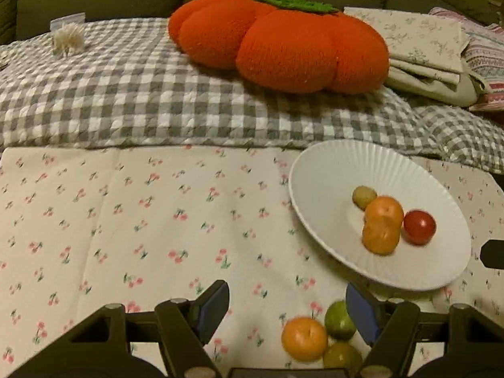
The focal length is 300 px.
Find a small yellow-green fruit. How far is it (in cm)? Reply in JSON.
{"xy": [364, 195], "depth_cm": 32.1}
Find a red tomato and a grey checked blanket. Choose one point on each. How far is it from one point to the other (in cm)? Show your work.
Red tomato: at (419, 226), depth ~ 28.5 cm
Grey checked blanket: at (131, 99), depth ~ 31.6 cm
Gap across the image ~ 36.4 cm
Depth gap = 31.6 - 28.5 = 3.1 cm
Straight-line distance = sqrt(gap across the image**2 + depth gap**2) = sqrt(36.4**2 + 3.1**2) = 36.5 cm
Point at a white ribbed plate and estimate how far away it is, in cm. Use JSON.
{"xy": [324, 179], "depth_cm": 32.4}
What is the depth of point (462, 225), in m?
0.30
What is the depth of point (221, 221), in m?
0.28
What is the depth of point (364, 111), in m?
0.42
